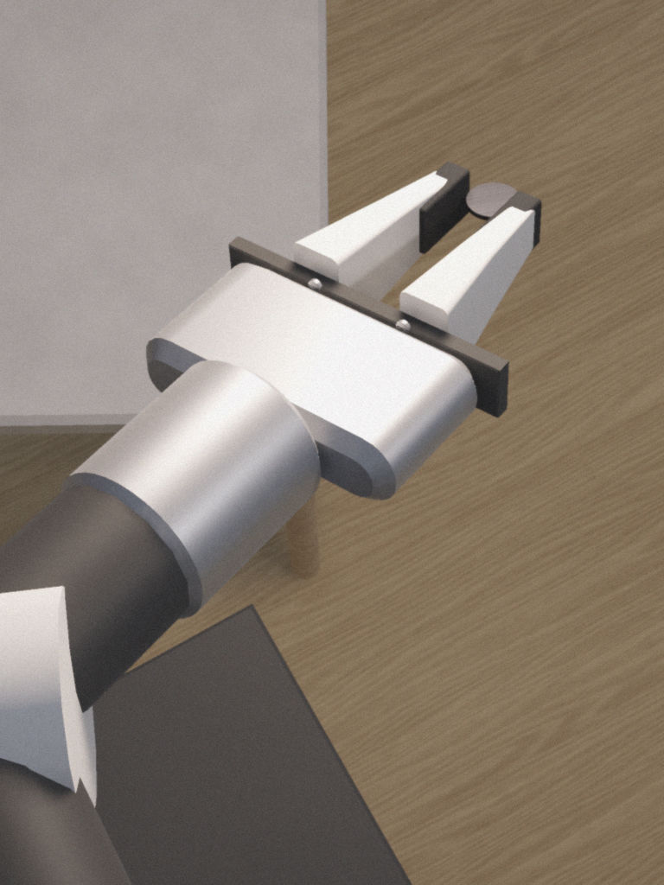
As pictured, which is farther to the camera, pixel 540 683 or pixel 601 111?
pixel 601 111

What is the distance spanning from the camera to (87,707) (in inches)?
19.42

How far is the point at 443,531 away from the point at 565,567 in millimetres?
123

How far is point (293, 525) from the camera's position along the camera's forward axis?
64.04 inches

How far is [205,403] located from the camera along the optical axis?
1.723 feet

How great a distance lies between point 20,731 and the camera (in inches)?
17.87

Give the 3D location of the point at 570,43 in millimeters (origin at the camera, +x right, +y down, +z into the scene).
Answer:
(256, -428, 1984)

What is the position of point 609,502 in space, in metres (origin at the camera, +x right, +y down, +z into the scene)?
(0.272, 0.059, 1.809)

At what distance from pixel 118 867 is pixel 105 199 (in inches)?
39.76

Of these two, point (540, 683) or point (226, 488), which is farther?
point (540, 683)

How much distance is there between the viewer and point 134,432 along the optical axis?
1.712 feet

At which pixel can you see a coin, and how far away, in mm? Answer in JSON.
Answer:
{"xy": [488, 199], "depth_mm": 624}

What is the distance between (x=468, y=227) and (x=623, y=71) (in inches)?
9.86

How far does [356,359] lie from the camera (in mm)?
556

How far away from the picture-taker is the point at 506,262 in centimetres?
59.9

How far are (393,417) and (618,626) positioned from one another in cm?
126.8

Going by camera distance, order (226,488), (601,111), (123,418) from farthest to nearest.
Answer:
1. (601,111)
2. (123,418)
3. (226,488)

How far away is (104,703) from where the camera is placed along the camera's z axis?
0.856 meters
